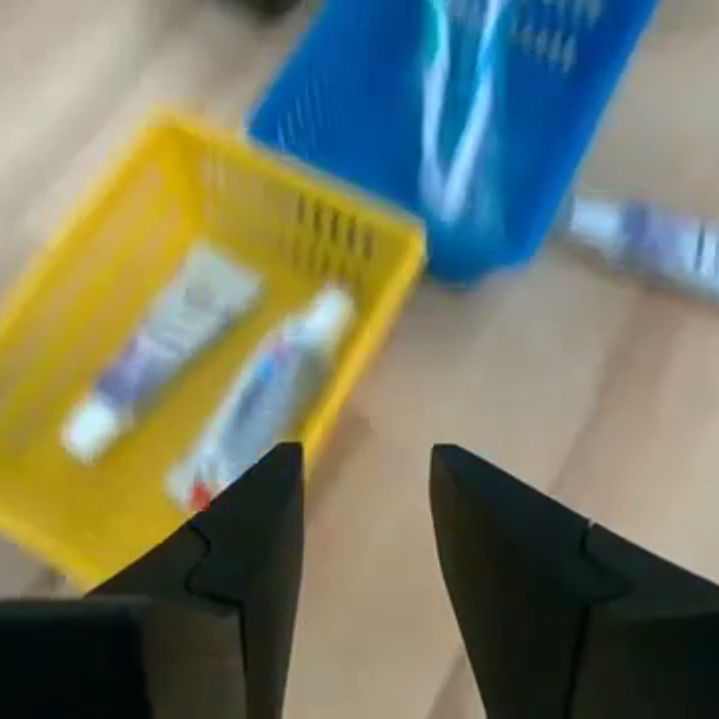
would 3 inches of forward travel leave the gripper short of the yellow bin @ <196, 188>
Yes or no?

Yes.

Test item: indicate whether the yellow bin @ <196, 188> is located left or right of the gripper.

left

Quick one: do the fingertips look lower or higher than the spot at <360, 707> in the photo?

Higher.

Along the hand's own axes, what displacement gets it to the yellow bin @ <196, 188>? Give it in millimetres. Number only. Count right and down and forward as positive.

(-55, -34, 164)

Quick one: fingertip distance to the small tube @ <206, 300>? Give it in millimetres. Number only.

170

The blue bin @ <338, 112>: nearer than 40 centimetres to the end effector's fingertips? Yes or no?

Yes.

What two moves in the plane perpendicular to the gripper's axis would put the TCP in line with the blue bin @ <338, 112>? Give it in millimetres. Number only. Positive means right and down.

(2, -63)

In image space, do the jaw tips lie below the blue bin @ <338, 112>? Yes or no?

Yes.

